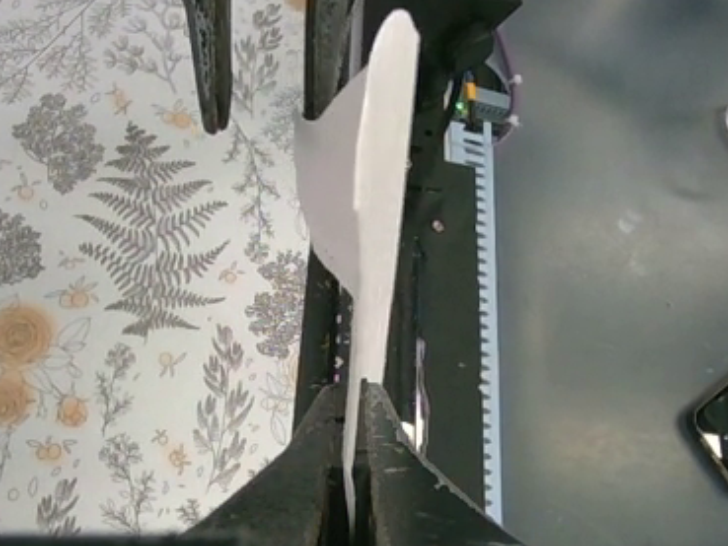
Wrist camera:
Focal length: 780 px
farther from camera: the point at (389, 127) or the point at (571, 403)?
the point at (571, 403)
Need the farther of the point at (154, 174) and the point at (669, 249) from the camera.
the point at (669, 249)
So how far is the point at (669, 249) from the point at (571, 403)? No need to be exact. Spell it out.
nineteen centimetres
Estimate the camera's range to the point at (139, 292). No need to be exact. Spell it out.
fifty-one centimetres
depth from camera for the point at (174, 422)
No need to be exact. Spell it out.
forty-nine centimetres
